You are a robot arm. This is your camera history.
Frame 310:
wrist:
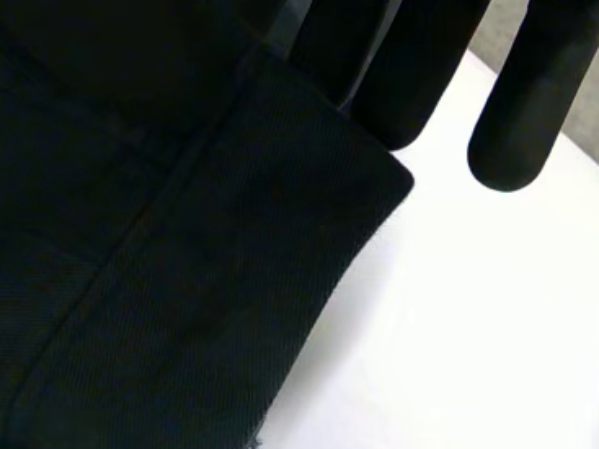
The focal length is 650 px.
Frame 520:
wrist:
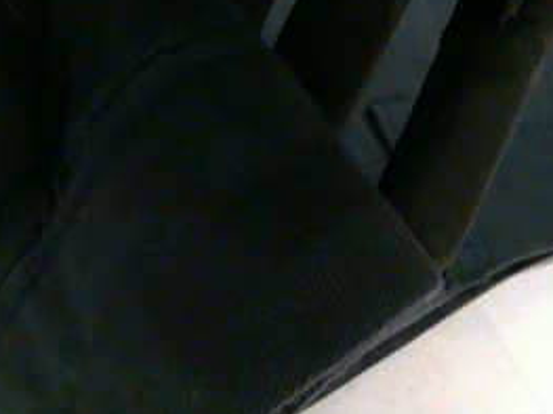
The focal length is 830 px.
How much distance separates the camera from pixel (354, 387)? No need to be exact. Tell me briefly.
About 21 cm.

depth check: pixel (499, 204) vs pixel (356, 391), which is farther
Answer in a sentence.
Pixel (499, 204) is deeper.

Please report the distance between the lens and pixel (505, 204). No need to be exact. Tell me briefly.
Approximately 26 cm.

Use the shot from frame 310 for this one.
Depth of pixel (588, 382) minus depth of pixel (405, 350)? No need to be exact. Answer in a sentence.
It's 5 cm farther away.

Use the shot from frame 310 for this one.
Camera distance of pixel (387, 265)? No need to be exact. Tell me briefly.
28 cm.

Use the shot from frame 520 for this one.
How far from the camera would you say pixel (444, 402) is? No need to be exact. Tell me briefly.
Estimated at 22 cm.

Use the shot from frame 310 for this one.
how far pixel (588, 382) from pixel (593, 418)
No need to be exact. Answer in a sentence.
They're about 2 cm apart.

